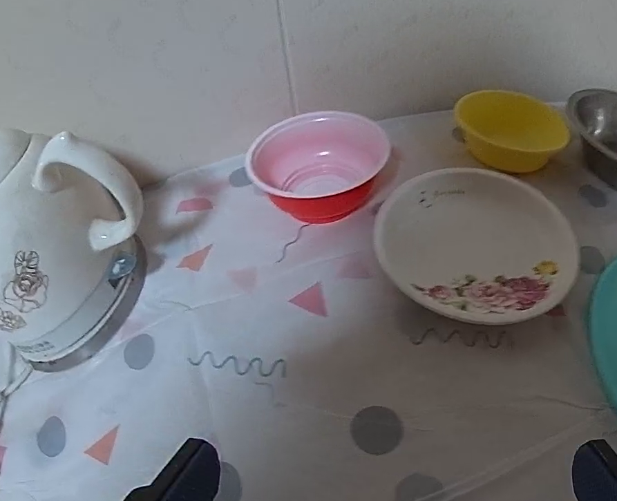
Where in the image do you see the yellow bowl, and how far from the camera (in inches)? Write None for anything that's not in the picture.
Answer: column 510, row 129, 18 inches
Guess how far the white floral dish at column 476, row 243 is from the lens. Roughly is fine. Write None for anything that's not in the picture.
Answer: Estimated at 14 inches.
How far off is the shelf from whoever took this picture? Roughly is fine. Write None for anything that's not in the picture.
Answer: None
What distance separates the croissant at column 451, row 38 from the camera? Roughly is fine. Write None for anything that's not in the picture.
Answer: None
